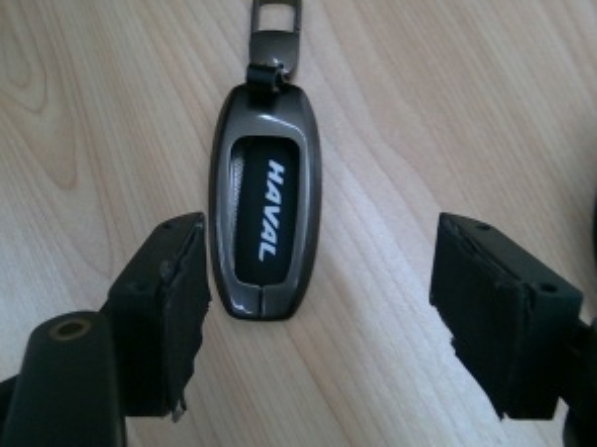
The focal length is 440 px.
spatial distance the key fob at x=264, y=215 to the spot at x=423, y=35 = 106 millimetres
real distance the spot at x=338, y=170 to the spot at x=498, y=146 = 66 millimetres
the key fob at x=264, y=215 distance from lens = 160 millimetres
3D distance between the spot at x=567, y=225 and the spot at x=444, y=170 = 52 millimetres
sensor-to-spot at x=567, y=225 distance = 176 millimetres
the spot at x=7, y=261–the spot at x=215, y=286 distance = 84 millimetres
